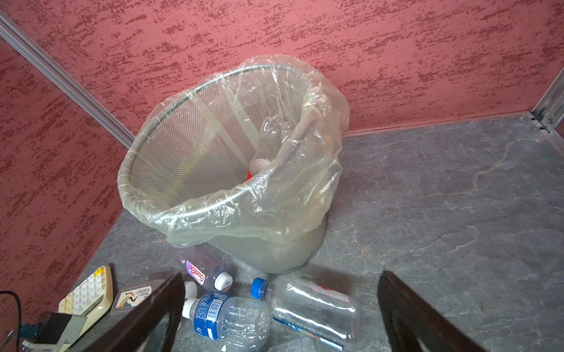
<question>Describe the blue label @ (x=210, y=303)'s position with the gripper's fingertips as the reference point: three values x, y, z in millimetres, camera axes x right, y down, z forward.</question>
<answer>(-116, 164, 247)</answer>
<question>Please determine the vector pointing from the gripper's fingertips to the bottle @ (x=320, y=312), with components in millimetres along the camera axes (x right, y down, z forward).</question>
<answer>(62, 142, 194)</answer>
